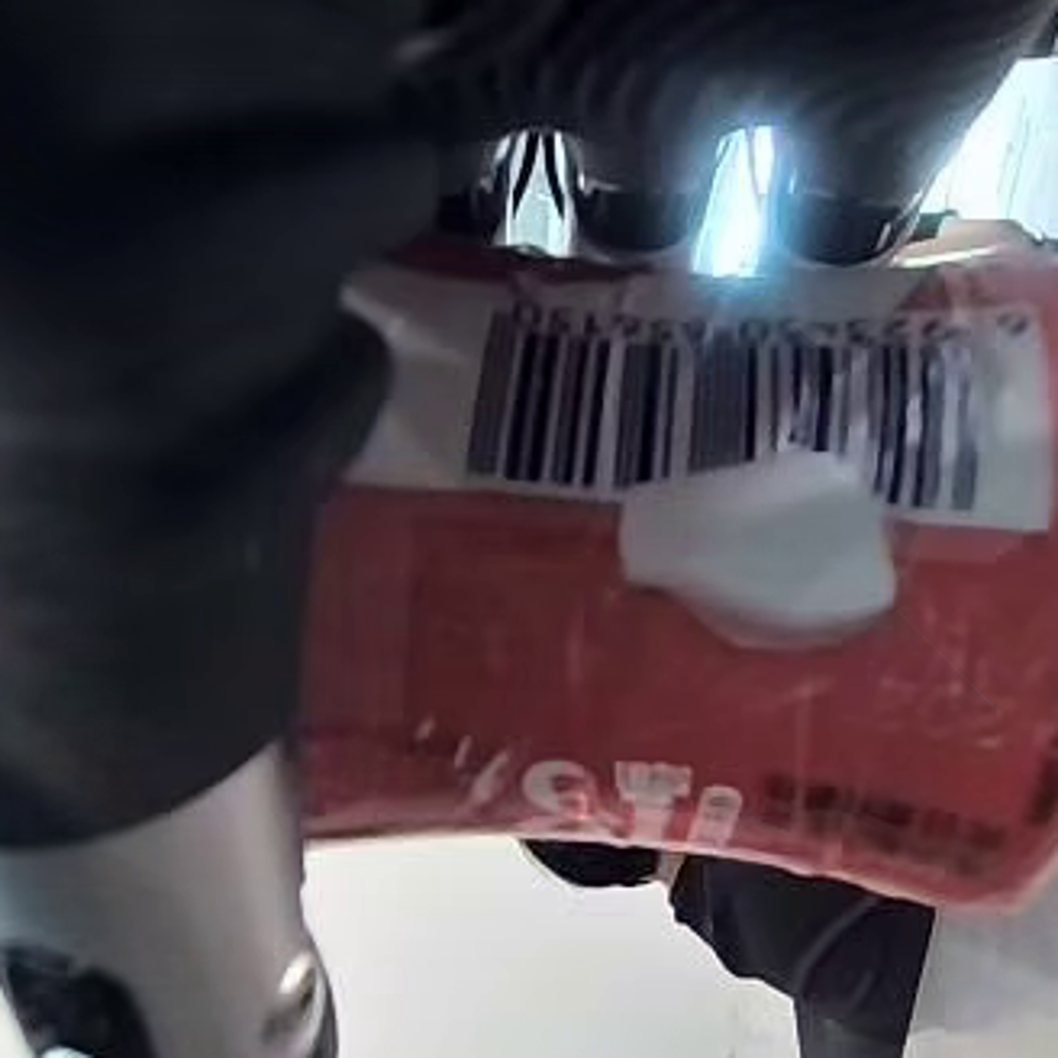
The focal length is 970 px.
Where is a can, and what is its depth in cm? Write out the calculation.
Position in the image: (504, 685)
Endpoints: (706, 852), (768, 278)
Size in pixels = sqrt((768 - 706)^2 + (852 - 278)^2) = 577 px
Actual size: about 5.9 cm
Distance = focal length * actual size / size in pixels = 970 * 5.9 / 577 = 9.9 cm
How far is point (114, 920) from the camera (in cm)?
7.1
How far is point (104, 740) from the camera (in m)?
0.06
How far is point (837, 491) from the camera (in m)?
0.09
